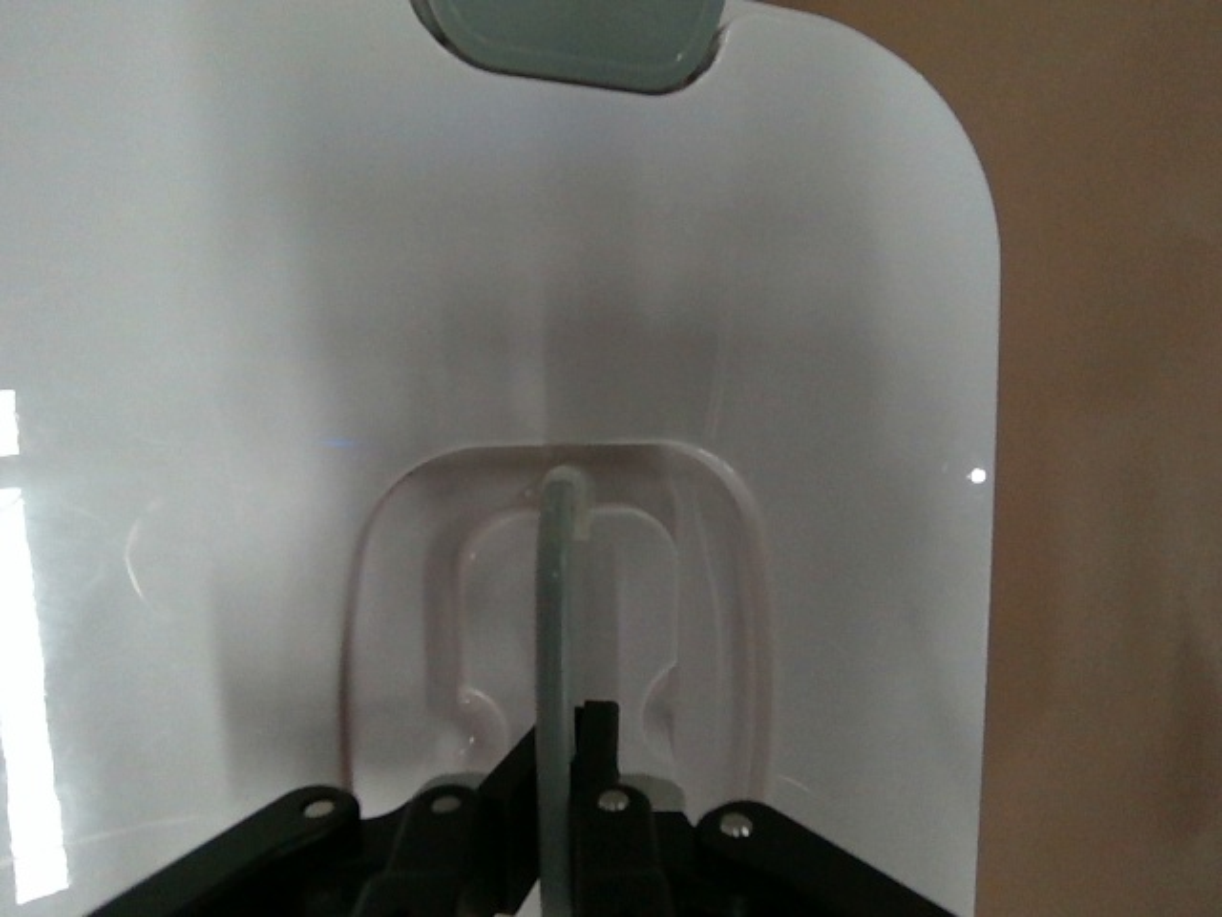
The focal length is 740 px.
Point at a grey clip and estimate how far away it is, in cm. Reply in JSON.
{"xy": [569, 35], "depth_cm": 20.0}
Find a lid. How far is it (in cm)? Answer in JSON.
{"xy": [575, 287], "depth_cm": 20.6}
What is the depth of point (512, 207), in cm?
19.9
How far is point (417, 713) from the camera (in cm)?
19.9
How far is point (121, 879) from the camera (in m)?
0.167
